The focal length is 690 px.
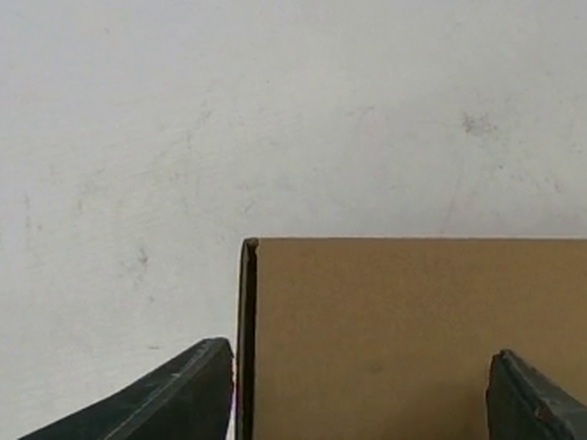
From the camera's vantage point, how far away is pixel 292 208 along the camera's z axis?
370 mm

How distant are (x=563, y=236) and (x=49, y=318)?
0.883 ft

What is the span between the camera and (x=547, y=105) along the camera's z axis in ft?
1.25

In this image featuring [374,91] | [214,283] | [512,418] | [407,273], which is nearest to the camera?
[512,418]

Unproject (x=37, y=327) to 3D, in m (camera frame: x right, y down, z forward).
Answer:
(-0.126, 0.054, 0.356)

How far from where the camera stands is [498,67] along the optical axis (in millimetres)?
391

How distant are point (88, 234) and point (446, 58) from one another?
0.718 ft

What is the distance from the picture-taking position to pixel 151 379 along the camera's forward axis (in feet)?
0.40

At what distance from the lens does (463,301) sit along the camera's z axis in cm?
15.7

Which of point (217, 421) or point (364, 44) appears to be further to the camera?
point (364, 44)

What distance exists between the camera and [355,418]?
149 millimetres

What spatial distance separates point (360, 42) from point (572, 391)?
11.36 inches

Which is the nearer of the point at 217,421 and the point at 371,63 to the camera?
the point at 217,421

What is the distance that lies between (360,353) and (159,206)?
0.781 feet

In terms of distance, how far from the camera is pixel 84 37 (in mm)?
410

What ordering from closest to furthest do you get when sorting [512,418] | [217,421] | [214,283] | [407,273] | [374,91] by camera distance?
[512,418]
[217,421]
[407,273]
[214,283]
[374,91]

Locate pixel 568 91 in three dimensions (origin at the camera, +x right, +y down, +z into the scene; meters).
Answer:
(0.158, -0.074, 0.384)

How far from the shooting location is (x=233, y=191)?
374 mm

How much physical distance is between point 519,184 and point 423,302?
233 millimetres

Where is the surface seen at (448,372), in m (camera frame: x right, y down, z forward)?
(0.035, 0.035, 0.152)

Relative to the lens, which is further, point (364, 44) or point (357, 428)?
point (364, 44)

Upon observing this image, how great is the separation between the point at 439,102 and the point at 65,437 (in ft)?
1.07

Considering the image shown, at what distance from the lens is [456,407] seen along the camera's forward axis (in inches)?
5.85
